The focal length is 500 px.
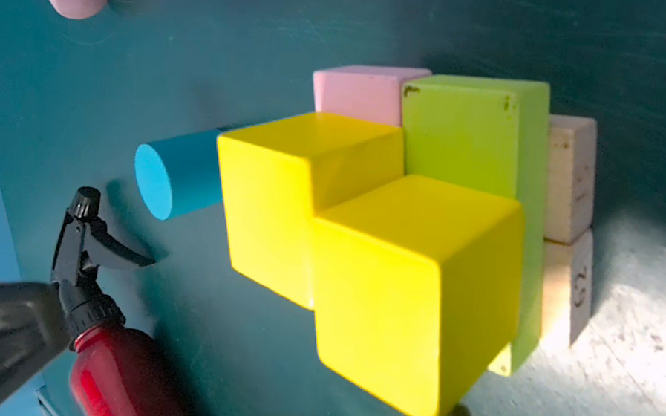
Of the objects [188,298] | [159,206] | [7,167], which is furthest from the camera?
[7,167]

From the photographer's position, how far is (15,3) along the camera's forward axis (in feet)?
1.314

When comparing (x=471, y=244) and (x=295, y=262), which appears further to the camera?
(x=295, y=262)

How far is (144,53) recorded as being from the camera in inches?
10.55

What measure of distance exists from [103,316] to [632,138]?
32.8cm

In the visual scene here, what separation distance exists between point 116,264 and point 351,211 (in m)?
0.271

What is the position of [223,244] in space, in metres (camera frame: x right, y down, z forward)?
(-0.049, 0.015, 0.258)

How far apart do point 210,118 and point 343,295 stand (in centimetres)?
16.2

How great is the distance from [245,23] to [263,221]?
0.371ft

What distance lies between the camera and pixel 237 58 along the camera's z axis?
20.8 cm

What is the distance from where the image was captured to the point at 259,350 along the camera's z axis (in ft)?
0.849

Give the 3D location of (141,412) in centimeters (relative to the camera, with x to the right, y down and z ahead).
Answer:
(-10.1, 10.3, 31.7)

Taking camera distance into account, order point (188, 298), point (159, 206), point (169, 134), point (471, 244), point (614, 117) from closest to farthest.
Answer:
point (471, 244) < point (614, 117) < point (159, 206) < point (169, 134) < point (188, 298)

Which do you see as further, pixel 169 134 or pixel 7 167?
pixel 7 167

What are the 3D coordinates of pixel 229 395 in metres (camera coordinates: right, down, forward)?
(-0.051, 0.092, 0.297)

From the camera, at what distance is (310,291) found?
104 millimetres

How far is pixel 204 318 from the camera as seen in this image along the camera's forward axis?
294 millimetres

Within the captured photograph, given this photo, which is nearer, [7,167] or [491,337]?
[491,337]

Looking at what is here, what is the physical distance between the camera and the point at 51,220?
0.471 m

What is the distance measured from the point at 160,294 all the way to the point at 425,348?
275mm

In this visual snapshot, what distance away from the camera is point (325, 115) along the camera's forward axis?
12.6 centimetres

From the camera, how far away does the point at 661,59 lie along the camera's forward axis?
0.301ft

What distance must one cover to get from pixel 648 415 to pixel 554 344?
31mm
